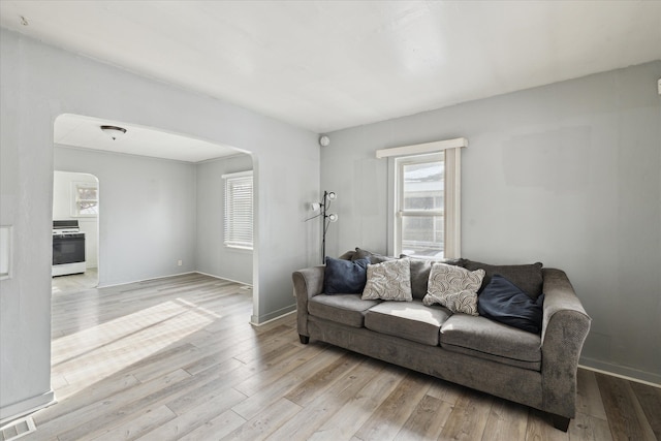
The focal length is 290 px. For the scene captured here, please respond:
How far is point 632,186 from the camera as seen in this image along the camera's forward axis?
2.48 m

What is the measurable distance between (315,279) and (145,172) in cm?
488

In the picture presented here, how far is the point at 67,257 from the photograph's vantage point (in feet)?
20.9

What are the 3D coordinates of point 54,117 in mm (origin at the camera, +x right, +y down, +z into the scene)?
(-2036, -761, 2164)

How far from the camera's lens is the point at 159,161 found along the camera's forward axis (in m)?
6.22

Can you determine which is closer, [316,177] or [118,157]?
[316,177]

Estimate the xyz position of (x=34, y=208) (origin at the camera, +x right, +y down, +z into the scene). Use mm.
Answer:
(-2108, -88, 2092)

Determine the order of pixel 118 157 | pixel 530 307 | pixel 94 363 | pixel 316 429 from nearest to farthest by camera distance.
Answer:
pixel 316 429, pixel 530 307, pixel 94 363, pixel 118 157

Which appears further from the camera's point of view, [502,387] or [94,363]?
[94,363]

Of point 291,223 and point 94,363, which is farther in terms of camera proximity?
point 291,223

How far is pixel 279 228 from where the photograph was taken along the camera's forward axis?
396 centimetres

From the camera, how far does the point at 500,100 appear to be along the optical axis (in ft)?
10.1

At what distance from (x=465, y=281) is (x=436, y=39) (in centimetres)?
206

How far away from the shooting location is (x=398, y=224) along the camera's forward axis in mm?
3850

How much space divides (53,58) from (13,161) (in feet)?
2.67

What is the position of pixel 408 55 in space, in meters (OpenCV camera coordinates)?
(0.62, -1.31, 2.32)

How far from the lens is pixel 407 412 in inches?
81.6

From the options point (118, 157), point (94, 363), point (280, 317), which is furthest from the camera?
point (118, 157)

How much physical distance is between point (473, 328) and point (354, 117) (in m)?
2.79

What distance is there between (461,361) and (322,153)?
332 centimetres

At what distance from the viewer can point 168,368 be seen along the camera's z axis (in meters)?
2.66

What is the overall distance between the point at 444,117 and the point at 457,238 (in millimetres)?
1418

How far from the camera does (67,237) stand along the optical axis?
6.36 meters
